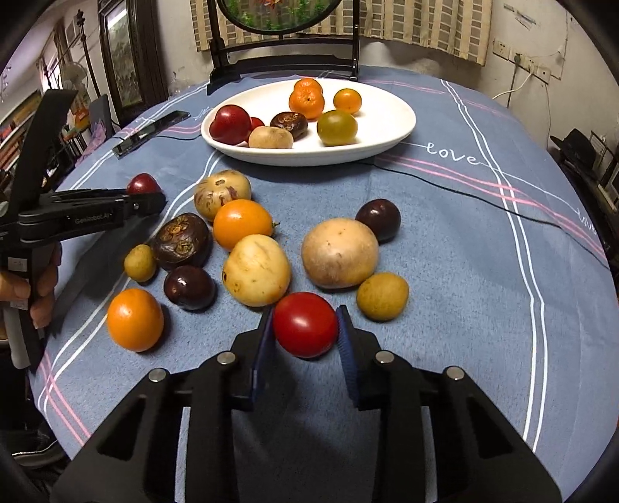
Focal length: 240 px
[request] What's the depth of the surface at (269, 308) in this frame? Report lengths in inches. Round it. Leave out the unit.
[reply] 4
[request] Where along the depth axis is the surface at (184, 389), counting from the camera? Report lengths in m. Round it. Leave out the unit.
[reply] 0.06
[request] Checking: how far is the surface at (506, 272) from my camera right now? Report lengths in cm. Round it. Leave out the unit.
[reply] 13
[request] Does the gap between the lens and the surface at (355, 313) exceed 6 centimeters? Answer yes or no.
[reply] yes
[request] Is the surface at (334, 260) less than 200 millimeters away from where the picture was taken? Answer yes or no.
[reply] yes
